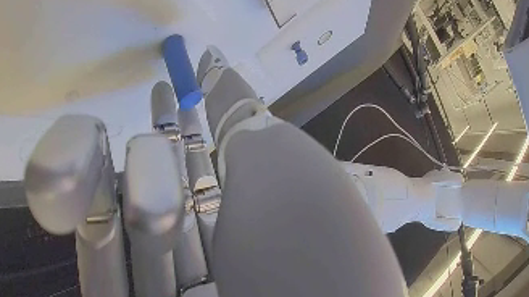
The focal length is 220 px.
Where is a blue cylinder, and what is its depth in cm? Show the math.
Pixel: (174, 54)
Edge pixels: (169, 36), (192, 105)
Size in pixels = √((192 - 169)² + (105 - 36)²) = 73 px
Real size ≈ 4.4 cm
Distance from the camera = focal length × real size / size in pixels = 220 × 4.4 / 73 = 13.3 cm
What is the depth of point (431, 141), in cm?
60.1
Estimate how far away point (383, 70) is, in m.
0.677
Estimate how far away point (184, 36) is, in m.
0.154
